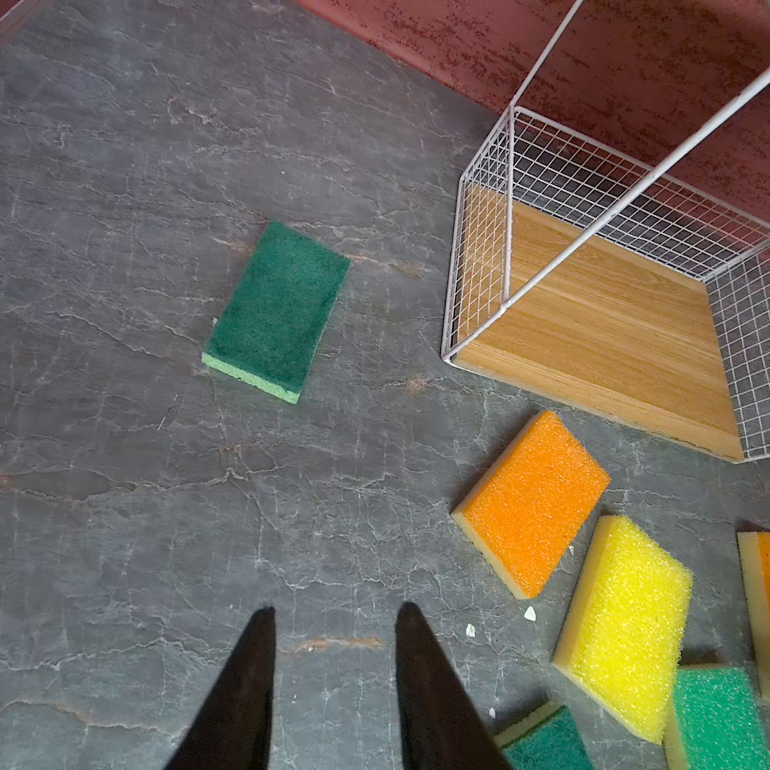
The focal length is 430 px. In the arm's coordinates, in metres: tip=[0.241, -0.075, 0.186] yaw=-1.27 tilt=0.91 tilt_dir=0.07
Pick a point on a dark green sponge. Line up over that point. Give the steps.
Dark green sponge: at (276, 310)
Spot straight below the gripper: (245, 602)
Offset right in the picture ≈ 0.005 m
Offset up in the picture ≈ 0.172 m
Picture right, in the arm's axes = (cos(yaw), sin(yaw)) = (cos(-1.27), sin(-1.27)) = (0.296, -0.955)
Picture up, in the arm's axes = (-sin(yaw), cos(yaw)) = (0.955, 0.296)
Move = offset right × picture right + offset up × picture up = 0.005 × (0.296, -0.955) + 0.172 × (0.955, 0.296) = (0.166, 0.046) m
Target = tip + move = (0.241, -0.075) + (0.166, 0.046) = (0.407, -0.029) m
Distance to move = √(0.166² + 0.046²) = 0.172 m
Lined up before moving (within 0.02 m)? 0.172 ≥ 0.02, so no
